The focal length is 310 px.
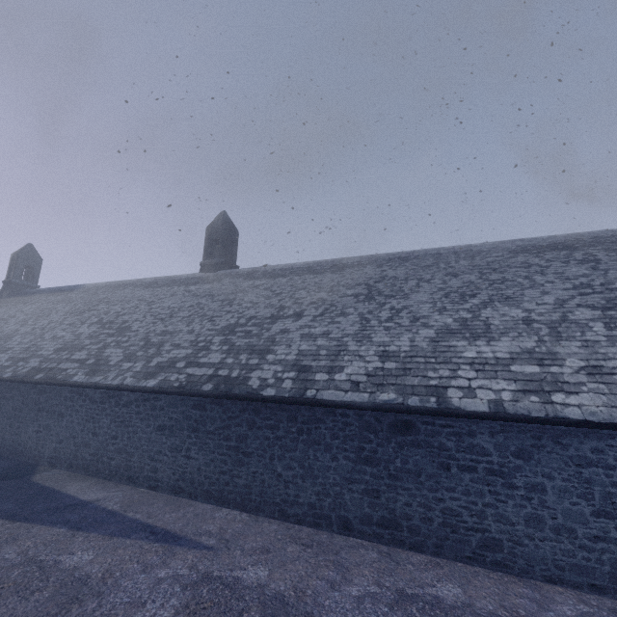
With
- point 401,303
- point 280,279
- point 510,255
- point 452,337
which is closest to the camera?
point 452,337

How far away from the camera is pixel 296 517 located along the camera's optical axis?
24.1ft

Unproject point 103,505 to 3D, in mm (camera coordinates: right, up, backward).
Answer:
(-5258, -5060, -7918)

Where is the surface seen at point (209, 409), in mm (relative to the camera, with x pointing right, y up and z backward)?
(-2820, -2875, -8805)

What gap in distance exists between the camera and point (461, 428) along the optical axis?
6469 millimetres

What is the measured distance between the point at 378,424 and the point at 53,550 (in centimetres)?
691

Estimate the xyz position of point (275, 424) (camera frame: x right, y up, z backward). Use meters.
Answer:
(-0.86, -3.01, -7.99)

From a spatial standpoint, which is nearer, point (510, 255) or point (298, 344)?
point (298, 344)

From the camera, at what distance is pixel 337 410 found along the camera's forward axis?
24.6 feet

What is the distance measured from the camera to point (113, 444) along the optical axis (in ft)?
32.3

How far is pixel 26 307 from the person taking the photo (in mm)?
20406

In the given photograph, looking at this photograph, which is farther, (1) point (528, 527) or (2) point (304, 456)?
(2) point (304, 456)

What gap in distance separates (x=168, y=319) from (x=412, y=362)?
35.7 feet

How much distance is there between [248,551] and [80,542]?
11.3 feet

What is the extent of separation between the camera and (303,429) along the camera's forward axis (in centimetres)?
770

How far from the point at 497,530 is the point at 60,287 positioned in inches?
1126

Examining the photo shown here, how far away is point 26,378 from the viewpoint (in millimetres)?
11852

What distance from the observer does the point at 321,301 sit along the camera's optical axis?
39.4 ft

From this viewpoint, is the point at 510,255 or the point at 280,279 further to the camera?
the point at 280,279

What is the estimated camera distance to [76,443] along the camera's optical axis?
1045cm

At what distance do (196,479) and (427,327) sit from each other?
779 centimetres

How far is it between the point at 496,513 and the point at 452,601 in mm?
1813

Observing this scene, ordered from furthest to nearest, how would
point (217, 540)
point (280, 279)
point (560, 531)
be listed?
point (280, 279), point (217, 540), point (560, 531)
